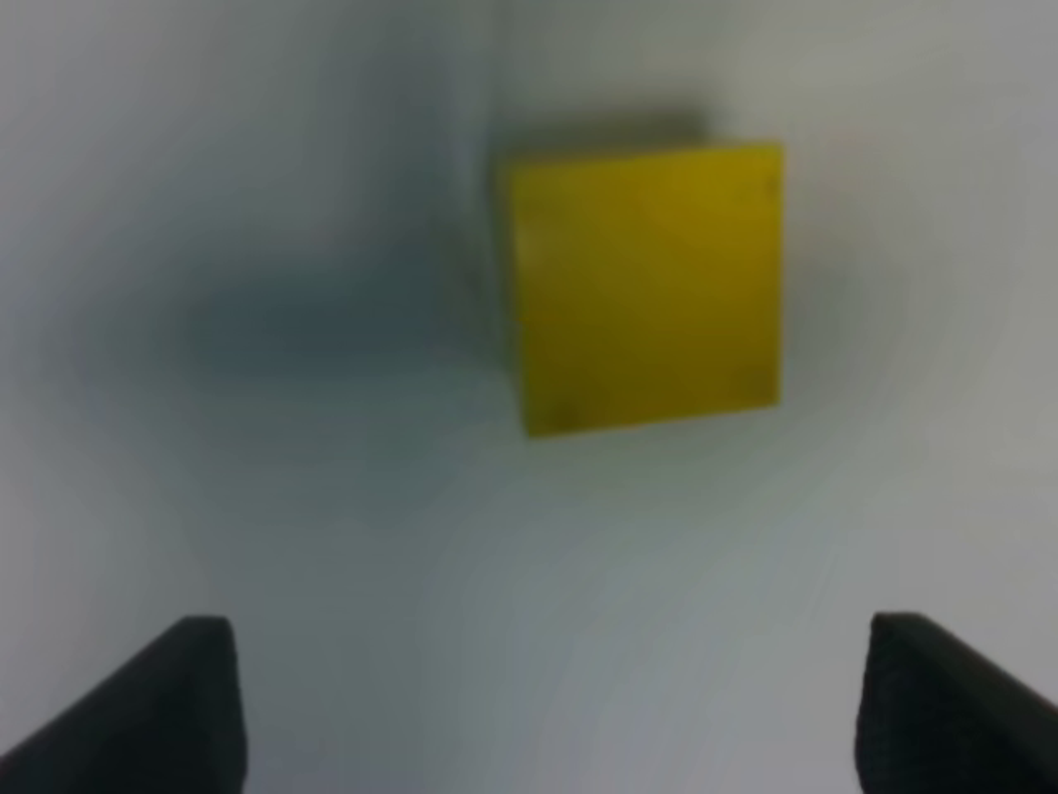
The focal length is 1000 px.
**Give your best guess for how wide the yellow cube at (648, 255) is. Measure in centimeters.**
approx. 4 centimeters

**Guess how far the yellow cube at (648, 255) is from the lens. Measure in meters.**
approx. 0.16 meters

